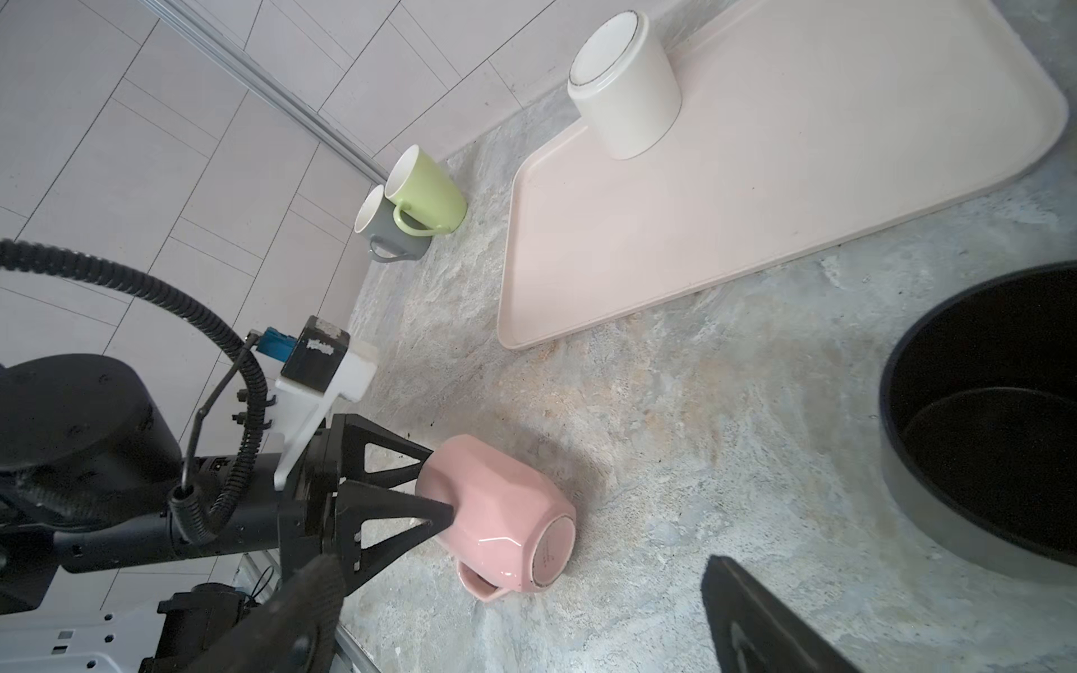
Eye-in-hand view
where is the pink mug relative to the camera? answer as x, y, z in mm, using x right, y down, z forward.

(-7, 110, 248)

